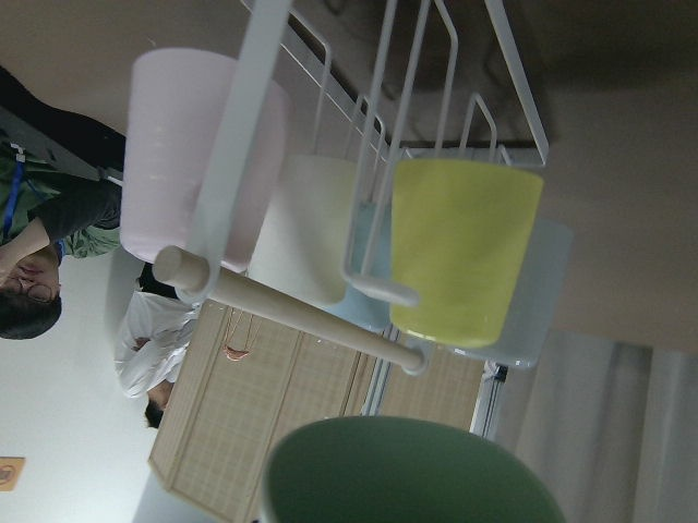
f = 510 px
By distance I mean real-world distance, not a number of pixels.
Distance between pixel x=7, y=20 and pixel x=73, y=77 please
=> ~7.7 cm
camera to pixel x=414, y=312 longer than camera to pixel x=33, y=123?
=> Nope.
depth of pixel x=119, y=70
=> Close to 42.1 cm.
